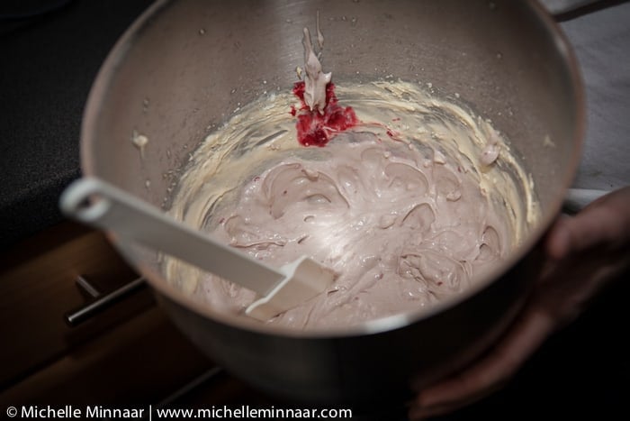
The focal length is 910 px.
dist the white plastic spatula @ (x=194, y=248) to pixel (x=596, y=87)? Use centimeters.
The distance of the white plastic spatula @ (x=194, y=248) from pixel (x=596, y=87) is about 32.4 cm.
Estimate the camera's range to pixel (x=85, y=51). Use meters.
Looking through the camera, pixel (x=85, y=51) is about 0.714 m away.
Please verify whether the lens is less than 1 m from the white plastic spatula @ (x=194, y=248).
yes
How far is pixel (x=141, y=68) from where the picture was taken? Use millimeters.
The camera sees pixel (x=141, y=68) at a depth of 554 mm.
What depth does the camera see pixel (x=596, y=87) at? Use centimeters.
Relative to the camera, pixel (x=596, y=87) sits at a depth of 66.0 cm.
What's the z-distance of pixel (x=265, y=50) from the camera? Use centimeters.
Looking through the camera, pixel (x=265, y=50) is about 63.9 cm away.
